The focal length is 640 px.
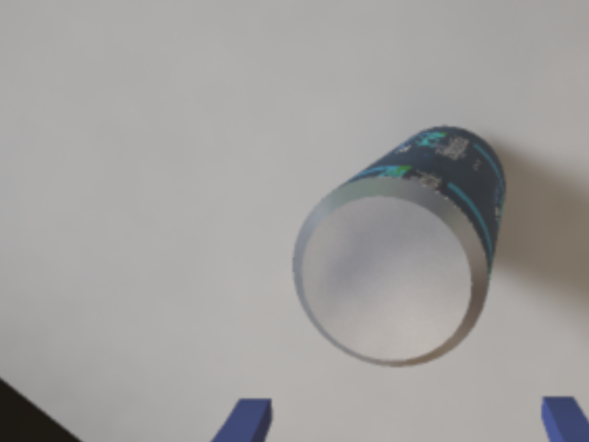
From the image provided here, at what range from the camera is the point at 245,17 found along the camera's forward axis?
0.985 ft

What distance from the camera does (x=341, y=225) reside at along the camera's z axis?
0.538ft

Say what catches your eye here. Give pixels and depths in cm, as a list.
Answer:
- can [405,250]: 16.0 cm

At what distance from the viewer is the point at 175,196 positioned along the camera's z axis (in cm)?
33.4

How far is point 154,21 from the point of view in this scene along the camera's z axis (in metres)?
0.32
